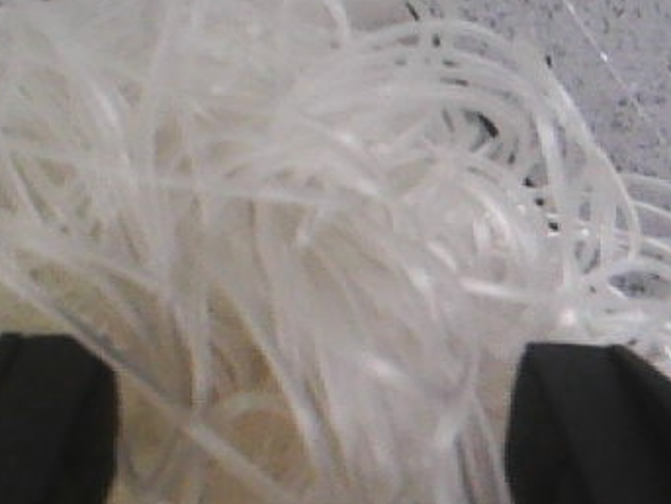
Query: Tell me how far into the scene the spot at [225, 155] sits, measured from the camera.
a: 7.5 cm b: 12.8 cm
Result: b
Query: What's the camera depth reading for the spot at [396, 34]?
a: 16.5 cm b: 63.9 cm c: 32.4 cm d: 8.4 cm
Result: a
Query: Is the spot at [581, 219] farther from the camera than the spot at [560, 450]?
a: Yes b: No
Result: a
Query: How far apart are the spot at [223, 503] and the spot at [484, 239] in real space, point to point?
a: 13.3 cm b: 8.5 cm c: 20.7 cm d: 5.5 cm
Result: d
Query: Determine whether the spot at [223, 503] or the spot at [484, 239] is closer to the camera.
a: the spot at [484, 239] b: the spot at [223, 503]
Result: b
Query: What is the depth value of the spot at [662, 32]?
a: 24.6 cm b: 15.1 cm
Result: a
